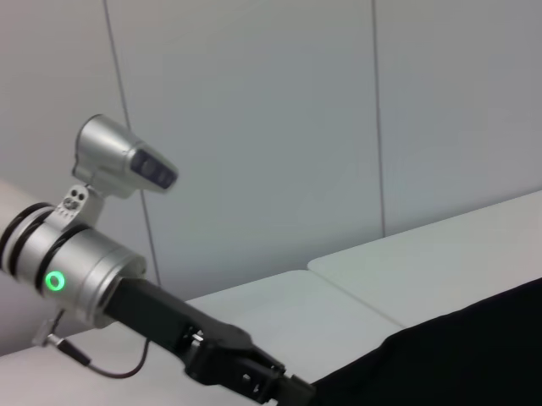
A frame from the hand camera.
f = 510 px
Need depth of the pale panelled wall at (271, 127) from the camera.
A. 40cm B. 79cm C. 10cm D. 20cm
B.
Judge whether the surface at (124, 210) lies more than 52cm away from the camera.
A. Yes B. No
A.
How far is the pale panelled wall at (271, 127) to the surface at (506, 315)?
A. 42cm B. 98cm C. 149cm D. 64cm
A.
How far does the surface at (8, 35) lie from the point of view of this shot?
A. 14cm B. 24cm C. 39cm D. 65cm
D.
Taking depth into account, what's the distance between the surface at (327, 68) and the surface at (293, 253)?
A. 30cm B. 60cm
A.
Checking: how far is the surface at (528, 160) from my camera right now?
A. 219cm B. 100cm
B.
I want to know how far the surface at (506, 315) is from the camera.
A. 27cm B. 58cm
B.
